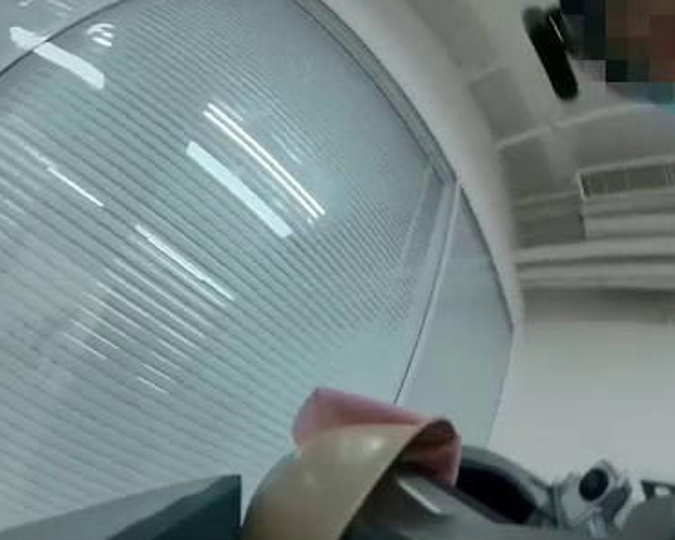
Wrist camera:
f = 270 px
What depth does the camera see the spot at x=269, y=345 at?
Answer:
46.7 cm
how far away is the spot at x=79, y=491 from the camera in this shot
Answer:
18.9 cm
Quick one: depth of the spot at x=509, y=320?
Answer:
162.0 cm
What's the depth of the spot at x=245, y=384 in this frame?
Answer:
41.9 cm
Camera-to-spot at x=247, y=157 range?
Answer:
50.5 cm
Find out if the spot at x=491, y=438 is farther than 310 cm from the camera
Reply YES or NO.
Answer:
NO
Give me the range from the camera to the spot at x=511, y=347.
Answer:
162.5 cm
